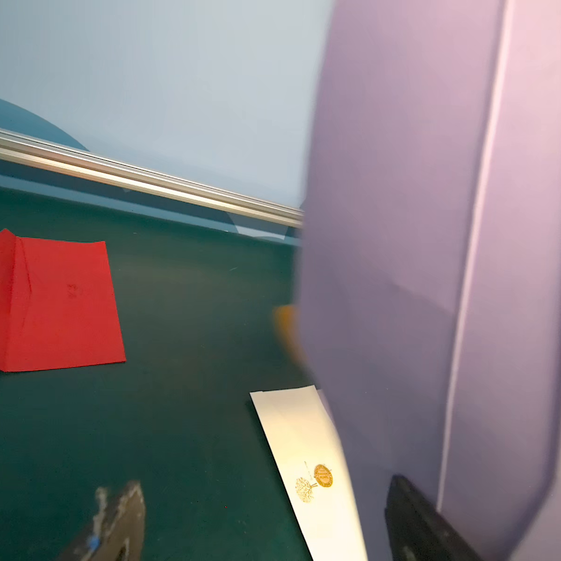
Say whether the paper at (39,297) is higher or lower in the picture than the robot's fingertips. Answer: higher
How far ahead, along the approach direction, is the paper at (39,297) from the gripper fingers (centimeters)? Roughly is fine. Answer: about 27 cm
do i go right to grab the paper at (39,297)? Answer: no
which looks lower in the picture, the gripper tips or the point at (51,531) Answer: the point at (51,531)
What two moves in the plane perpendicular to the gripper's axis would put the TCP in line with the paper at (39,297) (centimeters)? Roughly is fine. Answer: 27 cm left, 7 cm down
